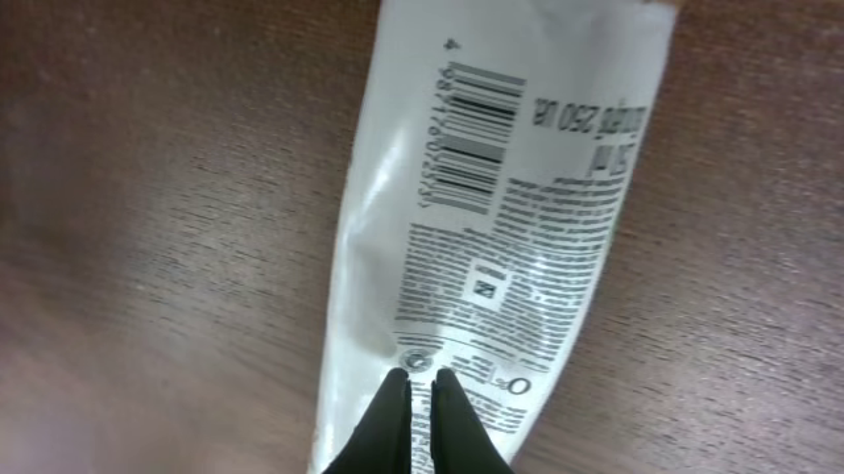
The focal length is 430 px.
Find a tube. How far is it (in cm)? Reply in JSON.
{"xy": [514, 83], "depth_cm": 10.3}
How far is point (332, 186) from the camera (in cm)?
13.5
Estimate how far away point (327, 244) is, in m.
0.145
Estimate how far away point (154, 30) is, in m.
0.134
